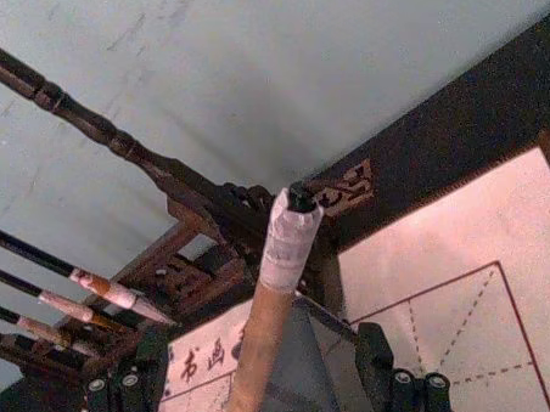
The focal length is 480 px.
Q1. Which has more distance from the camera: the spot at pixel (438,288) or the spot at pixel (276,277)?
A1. The spot at pixel (438,288)

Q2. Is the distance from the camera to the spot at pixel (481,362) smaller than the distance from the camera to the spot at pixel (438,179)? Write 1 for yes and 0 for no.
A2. 1

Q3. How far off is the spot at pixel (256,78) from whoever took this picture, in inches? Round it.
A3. 13 inches

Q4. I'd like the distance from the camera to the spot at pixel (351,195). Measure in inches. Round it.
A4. 13 inches

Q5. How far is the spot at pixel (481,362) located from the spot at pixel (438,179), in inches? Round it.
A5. 4 inches

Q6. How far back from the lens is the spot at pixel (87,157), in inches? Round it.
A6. 16 inches

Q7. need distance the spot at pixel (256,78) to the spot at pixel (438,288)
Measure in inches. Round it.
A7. 7 inches

